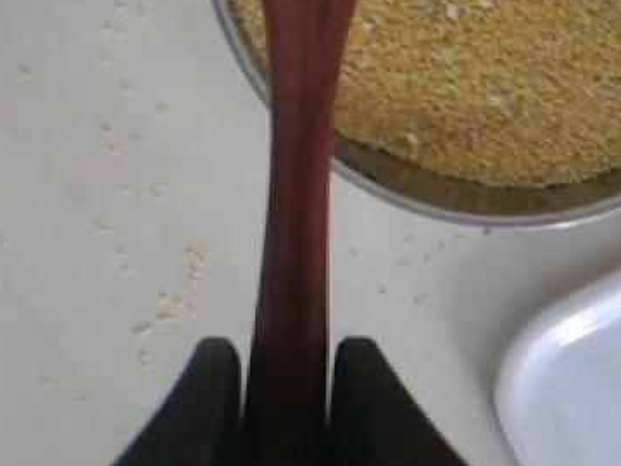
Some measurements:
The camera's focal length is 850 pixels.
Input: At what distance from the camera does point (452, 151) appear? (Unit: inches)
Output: 8.3
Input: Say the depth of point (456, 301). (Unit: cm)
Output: 27.2
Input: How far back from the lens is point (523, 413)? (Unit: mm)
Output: 278
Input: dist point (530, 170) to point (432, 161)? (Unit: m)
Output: 0.024
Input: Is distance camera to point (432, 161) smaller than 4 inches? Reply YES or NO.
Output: NO
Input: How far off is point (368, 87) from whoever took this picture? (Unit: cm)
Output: 20.1
